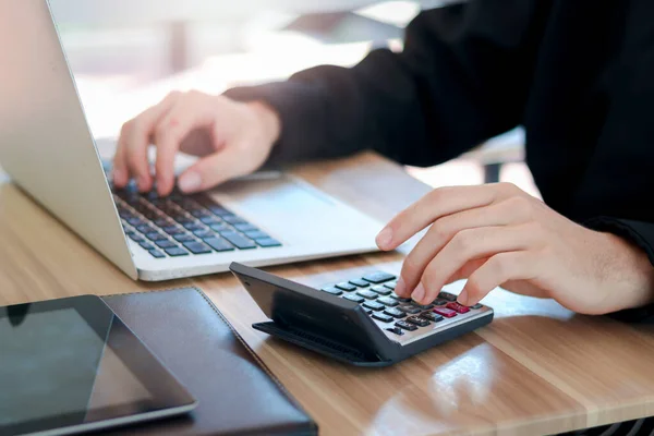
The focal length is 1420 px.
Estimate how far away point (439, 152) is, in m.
1.55
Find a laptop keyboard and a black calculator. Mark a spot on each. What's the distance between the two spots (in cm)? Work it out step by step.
Laptop keyboard: at (185, 226), depth: about 116.5 cm
Black calculator: at (356, 317), depth: about 93.3 cm
Offset in the image plane: about 14.7 cm
Depth offset = 116.5 - 93.3 = 23.2 cm
Distance = sqrt(offset in the image plane^2 + depth offset^2) = sqrt(14.7^2 + 23.2^2) = 27.5 cm
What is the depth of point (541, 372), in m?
0.98
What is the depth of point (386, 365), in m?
0.97
